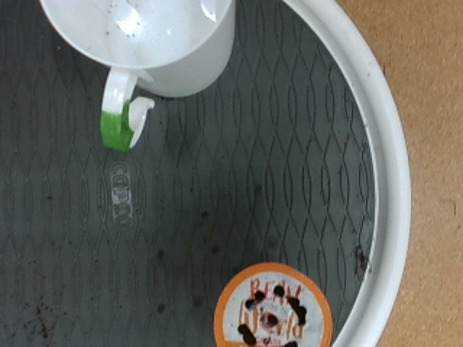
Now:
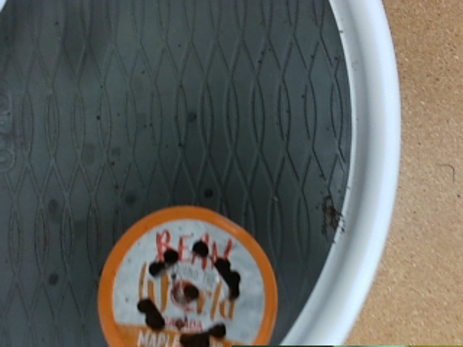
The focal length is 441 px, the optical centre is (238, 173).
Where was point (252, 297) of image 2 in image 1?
[315, 323]
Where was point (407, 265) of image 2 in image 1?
[416, 287]
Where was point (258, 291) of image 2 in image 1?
[319, 320]
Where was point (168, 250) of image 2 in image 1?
[257, 292]
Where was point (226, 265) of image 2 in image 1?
[296, 302]
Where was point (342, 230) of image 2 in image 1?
[369, 271]
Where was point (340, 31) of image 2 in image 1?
[365, 125]
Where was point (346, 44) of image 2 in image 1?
[370, 134]
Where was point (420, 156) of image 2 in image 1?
[425, 194]
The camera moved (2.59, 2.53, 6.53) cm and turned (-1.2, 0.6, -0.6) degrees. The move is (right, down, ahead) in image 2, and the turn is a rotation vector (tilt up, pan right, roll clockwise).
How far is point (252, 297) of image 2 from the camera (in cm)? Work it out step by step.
Match in image 1: (315, 323)
Lens distortion: small
With the camera's turn undone = (315, 323) rotated by (1.2, -0.6, 0.6) degrees = (308, 313)
Disparity in x = 308 - 252 = 56 px
Pixels from centre = 308 - 238 = 70 px
Depth = (focal length × move right - pixels from centre × move ahead) / disparity = (441 × 2.59 - 70 × 6.53) / 56 = (1142.19 - 457.1) / 56 = 685.09 / 56 = 12.2 cm
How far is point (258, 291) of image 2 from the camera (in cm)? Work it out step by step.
Match in image 1: (319, 320)
Lens distortion: small
With the camera's turn undone = (319, 320) rotated by (1.2, -0.6, 0.6) degrees = (312, 310)
Disparity in x = 312 - 258 = 54 px
Pixels from centre = 312 - 238 = 74 px
Depth = (focal length × move right - pixels from centre × move ahead) / disparity = (441 × 2.59 - 74 × 6.53) / 54 = (1142.19 - 483.22) / 54 = 658.97 / 54 = 12.2 cm
